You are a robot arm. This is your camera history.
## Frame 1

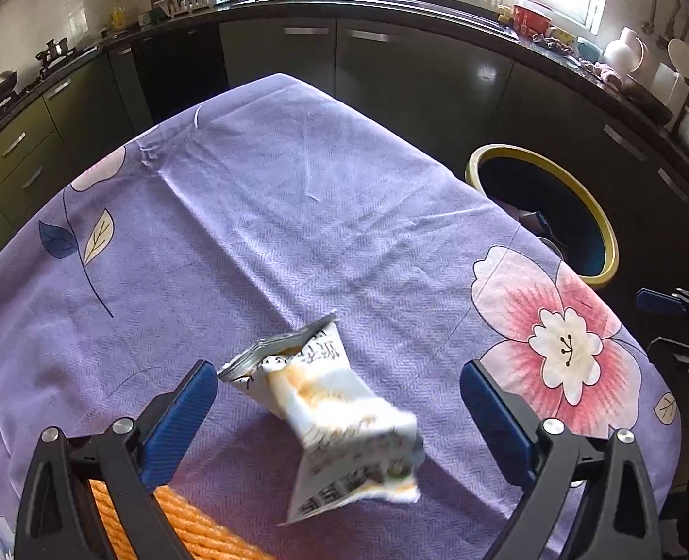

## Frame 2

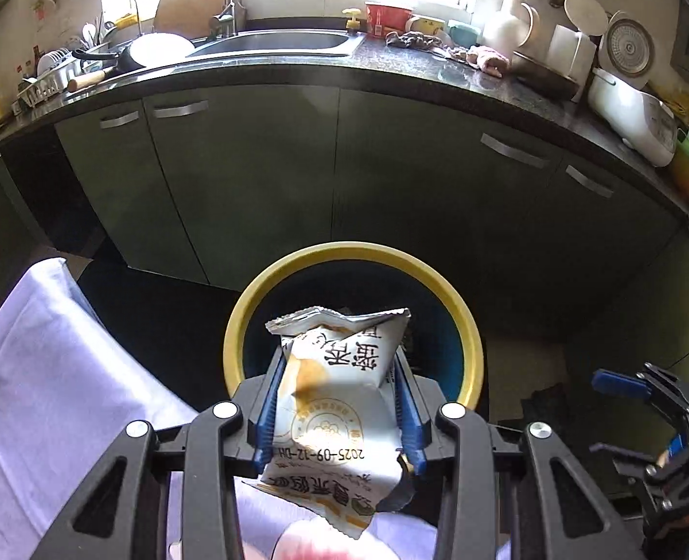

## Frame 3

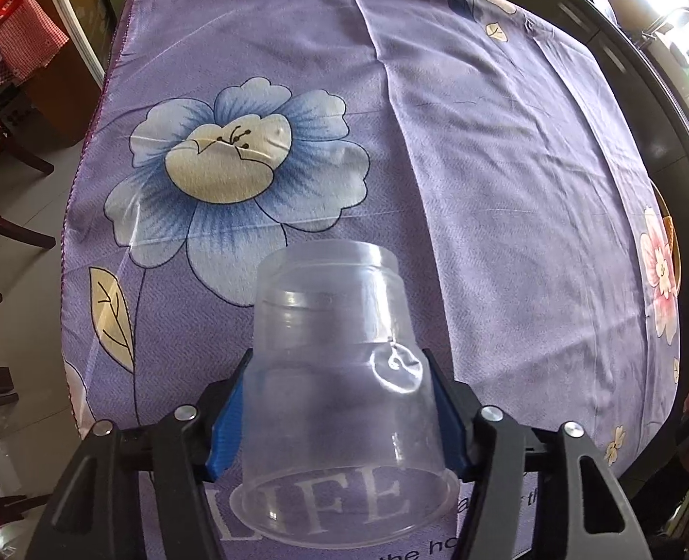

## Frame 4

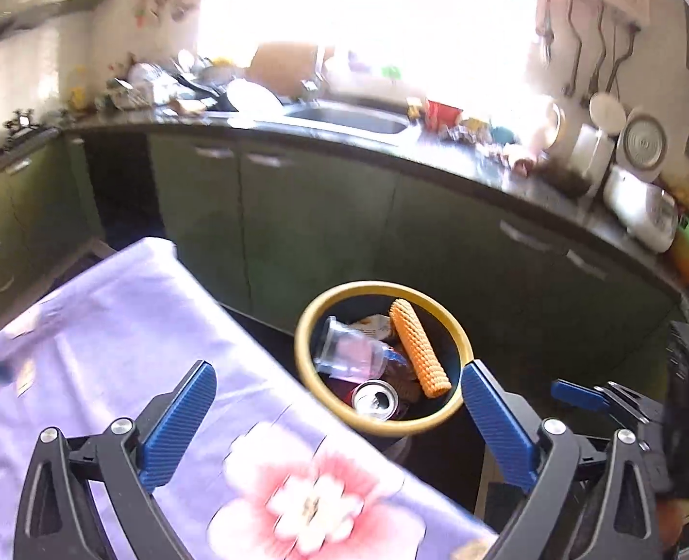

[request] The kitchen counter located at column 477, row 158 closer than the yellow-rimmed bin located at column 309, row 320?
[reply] Nope.
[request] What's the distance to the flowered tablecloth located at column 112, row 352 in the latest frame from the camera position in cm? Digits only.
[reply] 23.3
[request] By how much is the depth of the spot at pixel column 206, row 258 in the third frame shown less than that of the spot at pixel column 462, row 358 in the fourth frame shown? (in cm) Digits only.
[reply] 24.2
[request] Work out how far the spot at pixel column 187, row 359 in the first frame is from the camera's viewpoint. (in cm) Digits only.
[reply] 13.4
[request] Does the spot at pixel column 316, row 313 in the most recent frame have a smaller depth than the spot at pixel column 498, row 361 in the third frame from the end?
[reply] Yep.
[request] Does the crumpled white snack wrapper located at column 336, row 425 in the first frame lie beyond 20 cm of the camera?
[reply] Nope.
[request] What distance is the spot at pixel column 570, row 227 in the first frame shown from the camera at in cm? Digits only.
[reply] 34.9
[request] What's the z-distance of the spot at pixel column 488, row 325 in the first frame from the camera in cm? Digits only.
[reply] 15.2
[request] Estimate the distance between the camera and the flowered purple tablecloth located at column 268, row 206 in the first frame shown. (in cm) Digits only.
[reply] 19.0
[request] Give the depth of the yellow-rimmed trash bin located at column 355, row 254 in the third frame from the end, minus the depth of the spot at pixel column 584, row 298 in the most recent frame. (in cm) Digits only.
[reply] -25.2
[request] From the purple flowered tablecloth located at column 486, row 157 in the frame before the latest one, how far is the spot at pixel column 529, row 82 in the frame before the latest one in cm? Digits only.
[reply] 14.7
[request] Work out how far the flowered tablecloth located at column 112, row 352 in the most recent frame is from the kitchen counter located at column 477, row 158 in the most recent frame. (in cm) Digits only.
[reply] 83.7
